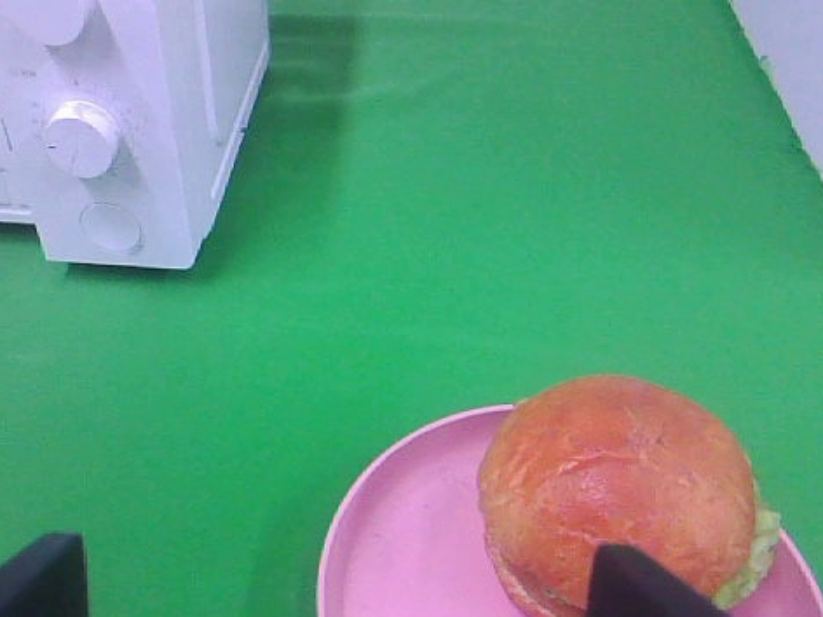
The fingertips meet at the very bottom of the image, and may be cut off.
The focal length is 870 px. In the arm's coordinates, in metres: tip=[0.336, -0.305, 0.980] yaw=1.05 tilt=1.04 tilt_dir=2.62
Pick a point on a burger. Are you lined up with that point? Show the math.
Burger: pixel (621, 492)
Spot straight below the gripper: below the image
Gap right in the image ≈ 0.107 m
Gap up in the image ≈ 0.115 m
Image right, in the arm's axes = (cos(yaw), sin(yaw)) = (cos(1.05), sin(1.05)) = (0.498, 0.867)
Image up, in the arm's axes = (-sin(yaw), cos(yaw)) = (-0.867, 0.498)
Move = gap right × image right + gap up × image up = 0.107 × (0.498, 0.867) + 0.115 × (-0.867, 0.498) = (-0.046, 0.150) m
Target = tip + move = (0.336, -0.305) + (-0.046, 0.150) = (0.290, -0.155) m
Length of the move = √((-0.046)² + 0.150²) = 0.157 m
Lined up (within 0.02 m)? 0.157 ≥ 0.02, so no
